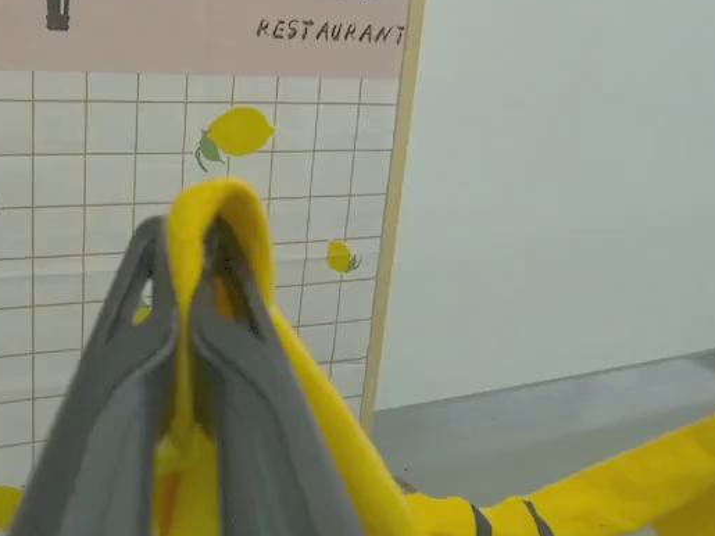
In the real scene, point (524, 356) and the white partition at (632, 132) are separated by 40.2 cm, point to point.
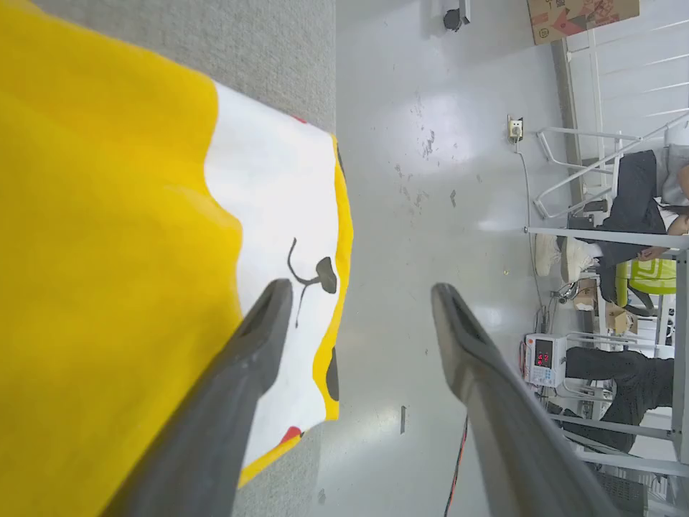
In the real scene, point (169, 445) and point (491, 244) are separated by 153.5 cm, point to point.
